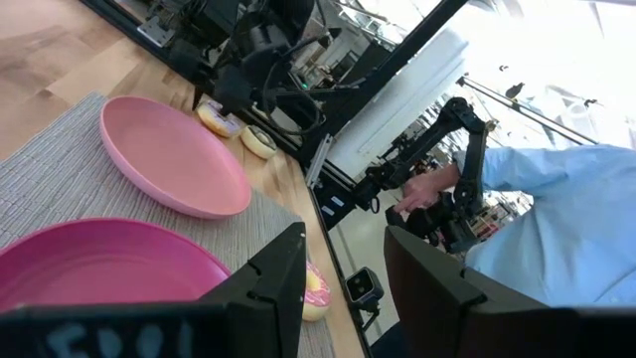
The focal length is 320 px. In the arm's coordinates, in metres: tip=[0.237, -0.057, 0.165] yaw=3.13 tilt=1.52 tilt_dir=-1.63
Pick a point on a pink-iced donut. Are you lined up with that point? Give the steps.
Pink-iced donut: at (316, 289)
Where the gripper would land, going straight down: below the picture
Error right in the picture ≈ 0.130 m
Error up in the picture ≈ 0.196 m
Picture right, in the arm's axes = (cos(yaw), sin(yaw)) = (cos(3.13), sin(3.13)) = (-1.000, 0.012)
Picture up, in the arm's axes = (-sin(yaw), cos(yaw)) = (-0.012, -1.000)
Move = error right × picture right + error up × picture up = 0.130 × (-1.000, 0.012) + 0.196 × (-0.012, -1.000) = (-0.132, -0.194) m
New position = tip + move = (0.237, -0.057) + (-0.132, -0.194) = (0.105, -0.251) m
Length of the move = √((-0.132)² + (-0.194)²) = 0.235 m
Lined up (within 0.02 m)? 0.235 ≥ 0.02, so no
